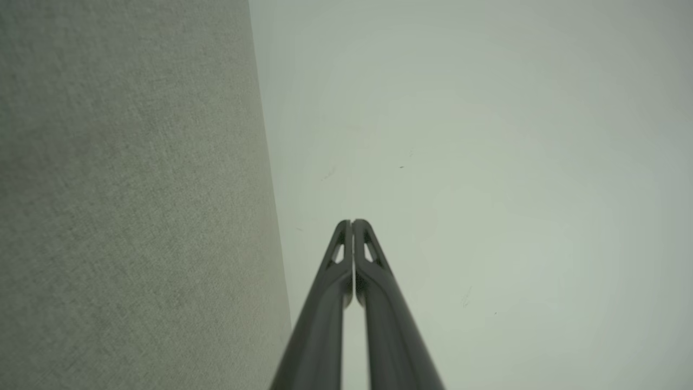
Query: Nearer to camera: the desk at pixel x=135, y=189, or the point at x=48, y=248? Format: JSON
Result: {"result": "point at x=48, y=248"}
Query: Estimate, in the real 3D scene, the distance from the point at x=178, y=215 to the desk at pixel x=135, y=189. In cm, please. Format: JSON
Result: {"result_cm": 3.8}
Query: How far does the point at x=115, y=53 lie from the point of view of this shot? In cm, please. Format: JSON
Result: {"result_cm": 12.1}
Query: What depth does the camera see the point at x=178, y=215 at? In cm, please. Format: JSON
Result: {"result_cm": 17.1}
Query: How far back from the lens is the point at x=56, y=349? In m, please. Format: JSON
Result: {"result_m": 0.100}
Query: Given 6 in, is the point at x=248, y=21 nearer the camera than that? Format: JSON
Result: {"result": false}
